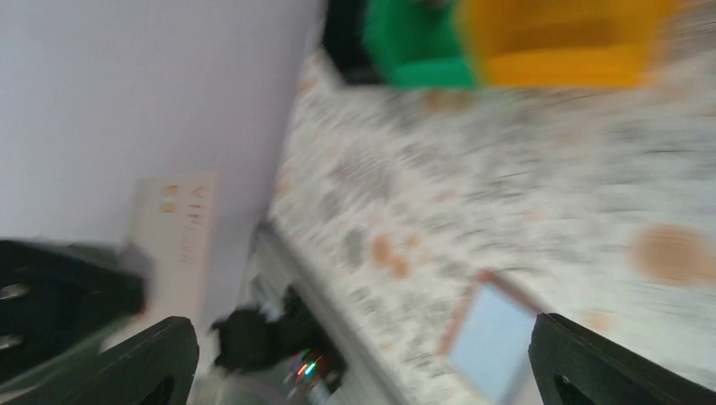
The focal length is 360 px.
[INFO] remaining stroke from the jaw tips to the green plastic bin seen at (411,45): 0.353 meters
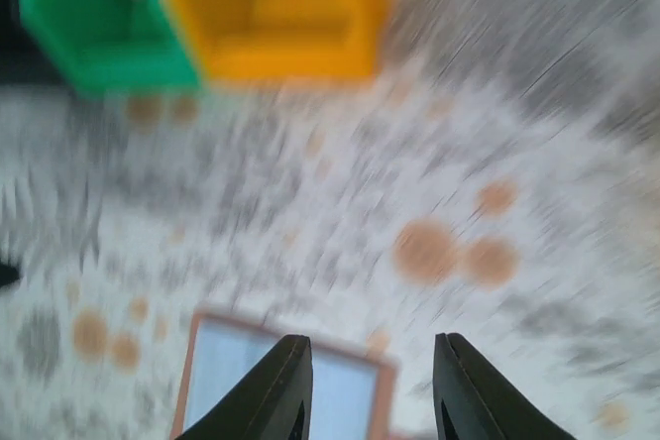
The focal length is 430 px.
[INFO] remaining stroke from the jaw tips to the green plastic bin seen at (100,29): 0.279 meters
